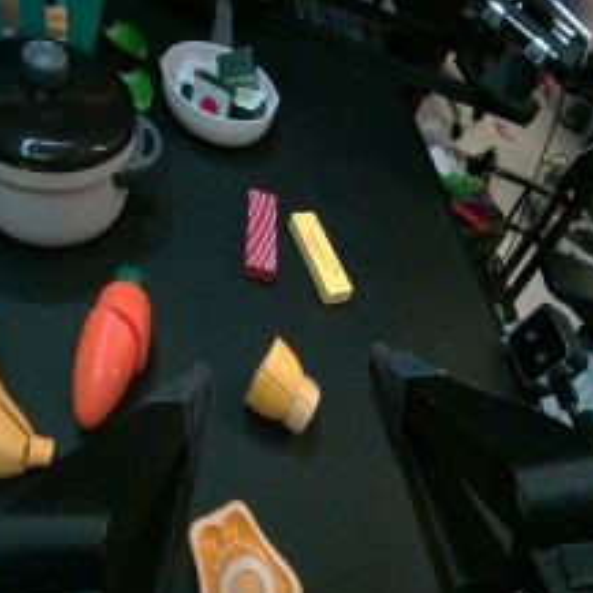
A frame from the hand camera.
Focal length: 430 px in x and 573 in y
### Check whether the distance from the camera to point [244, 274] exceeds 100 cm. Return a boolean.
false

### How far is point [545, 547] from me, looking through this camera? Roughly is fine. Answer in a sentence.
Point [545, 547] lies at roughly 7 cm from the camera.

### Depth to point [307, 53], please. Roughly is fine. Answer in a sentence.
The z-distance from the camera to point [307, 53] is 73 cm.

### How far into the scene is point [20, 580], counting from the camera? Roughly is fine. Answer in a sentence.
The estimated depth of point [20, 580] from the camera is 7 cm.

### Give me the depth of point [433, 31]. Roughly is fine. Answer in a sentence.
In this image, the depth of point [433, 31] is roughly 111 cm.

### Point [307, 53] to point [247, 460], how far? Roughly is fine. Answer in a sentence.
The distance from point [307, 53] to point [247, 460] is 59 cm.

